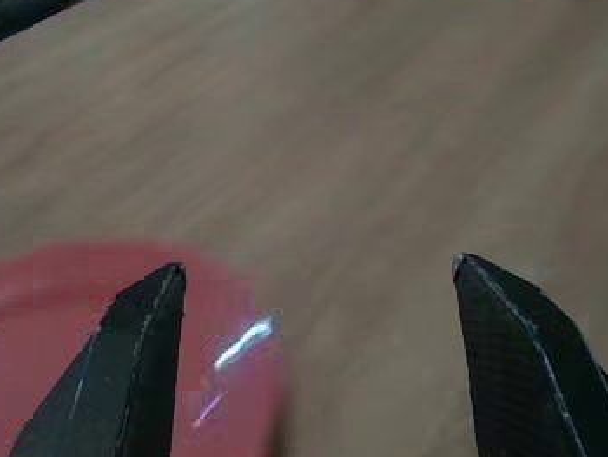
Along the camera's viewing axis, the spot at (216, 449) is 27.3 centimeters out.
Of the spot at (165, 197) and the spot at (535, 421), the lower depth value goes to the spot at (535, 421).
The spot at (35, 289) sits 36.0 centimeters from the camera.
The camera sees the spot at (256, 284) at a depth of 36.6 centimeters.
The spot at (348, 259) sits 37.9 centimeters from the camera.
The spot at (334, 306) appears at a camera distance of 34.6 centimeters.
